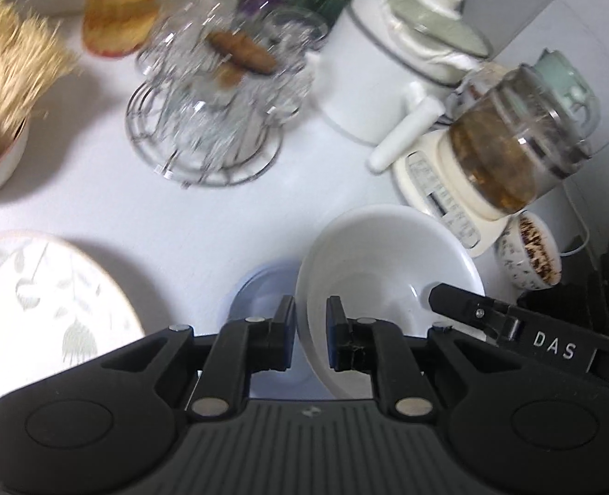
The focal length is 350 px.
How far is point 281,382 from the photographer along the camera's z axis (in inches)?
10.68

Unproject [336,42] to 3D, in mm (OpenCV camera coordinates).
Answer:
(37, -240, 355)

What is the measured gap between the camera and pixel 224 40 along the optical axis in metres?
0.210

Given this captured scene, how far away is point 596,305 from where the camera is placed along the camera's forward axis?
0.458m

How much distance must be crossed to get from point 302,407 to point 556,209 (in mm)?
857

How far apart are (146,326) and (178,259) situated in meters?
0.064

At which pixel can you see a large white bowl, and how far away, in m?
[387, 257], 0.208 m

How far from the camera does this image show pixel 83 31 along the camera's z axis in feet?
0.964

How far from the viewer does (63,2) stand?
0.288 meters

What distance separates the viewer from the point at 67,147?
265 millimetres

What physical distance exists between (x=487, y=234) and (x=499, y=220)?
0.052 metres

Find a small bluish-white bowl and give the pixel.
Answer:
[258, 284]

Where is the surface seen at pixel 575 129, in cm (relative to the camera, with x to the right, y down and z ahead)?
(32.6, -13.6, 30.2)

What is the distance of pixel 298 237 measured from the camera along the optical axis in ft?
1.108

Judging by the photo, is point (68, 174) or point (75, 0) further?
point (75, 0)

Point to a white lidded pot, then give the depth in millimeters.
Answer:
(387,71), 328 millimeters

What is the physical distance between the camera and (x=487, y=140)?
36.3cm

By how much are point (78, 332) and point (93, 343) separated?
14 mm

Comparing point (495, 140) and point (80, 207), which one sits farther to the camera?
point (495, 140)

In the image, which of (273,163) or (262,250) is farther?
(273,163)
